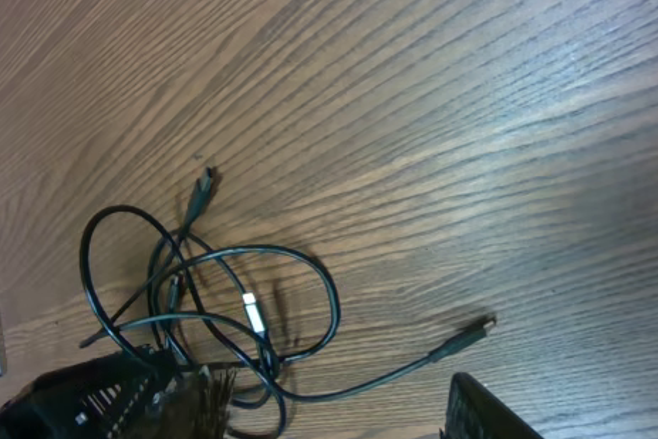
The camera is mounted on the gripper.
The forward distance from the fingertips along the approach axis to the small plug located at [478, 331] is 144 millimetres.
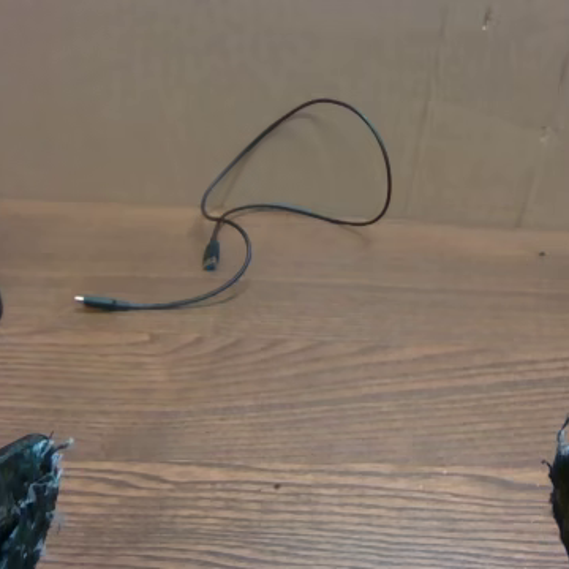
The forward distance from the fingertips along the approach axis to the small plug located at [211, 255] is 393 millimetres.
